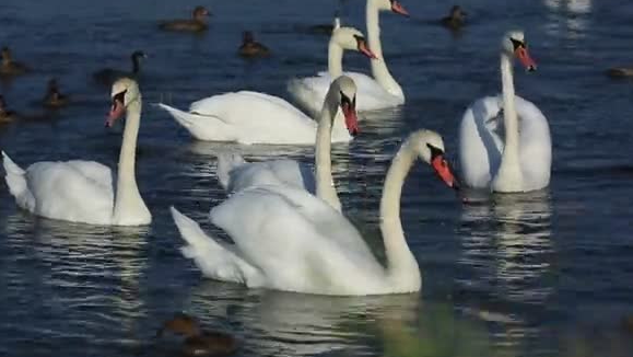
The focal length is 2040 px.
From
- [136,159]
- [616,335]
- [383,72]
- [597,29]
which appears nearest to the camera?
[616,335]

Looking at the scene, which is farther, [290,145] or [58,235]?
[290,145]

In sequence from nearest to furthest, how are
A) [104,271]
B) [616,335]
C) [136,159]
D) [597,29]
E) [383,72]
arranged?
[616,335]
[104,271]
[136,159]
[383,72]
[597,29]

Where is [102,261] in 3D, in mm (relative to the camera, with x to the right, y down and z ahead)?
(-1507, 581, 14358)

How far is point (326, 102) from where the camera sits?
1437 cm

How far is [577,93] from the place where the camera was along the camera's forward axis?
21.3 meters

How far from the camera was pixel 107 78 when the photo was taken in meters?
22.0

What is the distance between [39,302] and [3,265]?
1.18 metres

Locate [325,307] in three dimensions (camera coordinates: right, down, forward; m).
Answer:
(0.06, 0.81, 12.95)

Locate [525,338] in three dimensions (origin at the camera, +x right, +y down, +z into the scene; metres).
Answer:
(1.25, 0.96, 12.21)

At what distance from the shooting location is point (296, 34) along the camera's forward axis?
25059 mm

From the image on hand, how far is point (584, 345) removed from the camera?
6.26m

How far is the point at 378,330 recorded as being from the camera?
12.0m

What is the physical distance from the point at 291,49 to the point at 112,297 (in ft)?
36.6

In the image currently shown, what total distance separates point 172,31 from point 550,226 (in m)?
10.5

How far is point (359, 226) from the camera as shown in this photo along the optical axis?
534 inches

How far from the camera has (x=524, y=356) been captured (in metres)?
11.7

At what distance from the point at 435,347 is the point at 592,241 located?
8.99 m

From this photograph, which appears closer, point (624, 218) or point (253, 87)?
point (624, 218)

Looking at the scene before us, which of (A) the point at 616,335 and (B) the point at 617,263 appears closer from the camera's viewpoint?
(A) the point at 616,335

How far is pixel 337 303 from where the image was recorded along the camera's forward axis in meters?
13.0

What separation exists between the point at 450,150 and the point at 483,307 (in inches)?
232

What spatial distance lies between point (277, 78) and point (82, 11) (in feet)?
14.6
